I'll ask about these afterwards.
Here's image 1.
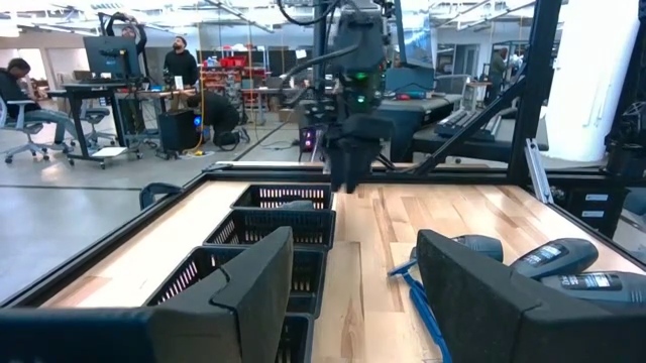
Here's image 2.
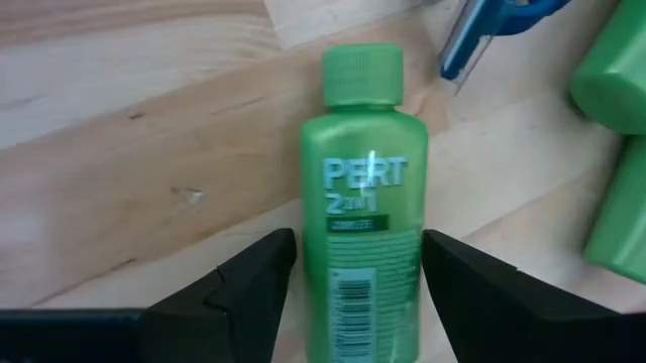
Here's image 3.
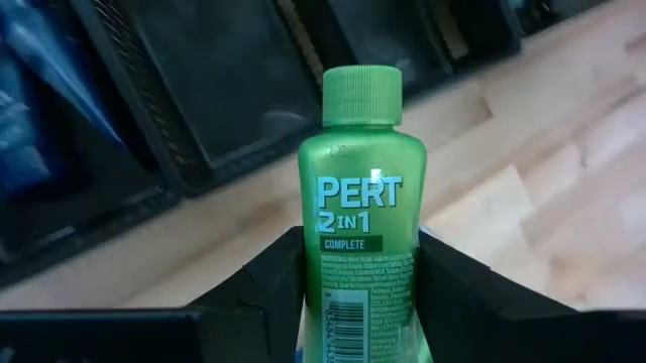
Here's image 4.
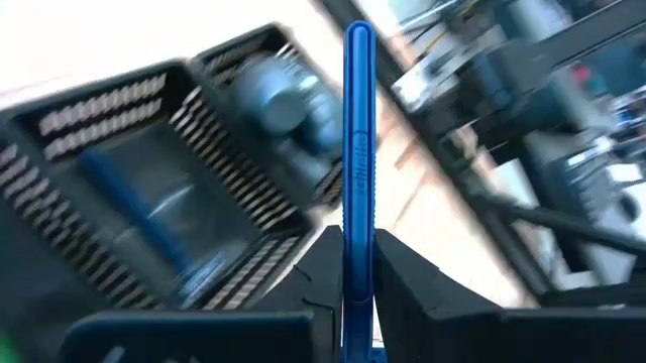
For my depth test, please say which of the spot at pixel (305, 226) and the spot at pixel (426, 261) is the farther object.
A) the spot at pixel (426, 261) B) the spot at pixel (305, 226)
B)
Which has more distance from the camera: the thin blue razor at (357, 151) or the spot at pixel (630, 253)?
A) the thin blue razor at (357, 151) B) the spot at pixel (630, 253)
B)
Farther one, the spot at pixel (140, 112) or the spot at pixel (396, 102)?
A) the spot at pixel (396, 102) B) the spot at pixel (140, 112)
A)
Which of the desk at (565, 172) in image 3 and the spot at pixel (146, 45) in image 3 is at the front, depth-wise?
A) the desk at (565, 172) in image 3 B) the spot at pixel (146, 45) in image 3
B)
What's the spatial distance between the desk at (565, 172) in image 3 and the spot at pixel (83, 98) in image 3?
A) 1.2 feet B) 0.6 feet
A)
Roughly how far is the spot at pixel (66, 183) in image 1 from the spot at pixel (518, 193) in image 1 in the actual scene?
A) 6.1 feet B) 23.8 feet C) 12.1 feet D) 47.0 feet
C)
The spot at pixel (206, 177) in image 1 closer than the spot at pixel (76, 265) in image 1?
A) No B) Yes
A)
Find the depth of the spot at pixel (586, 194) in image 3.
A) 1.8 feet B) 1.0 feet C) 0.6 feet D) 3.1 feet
B)
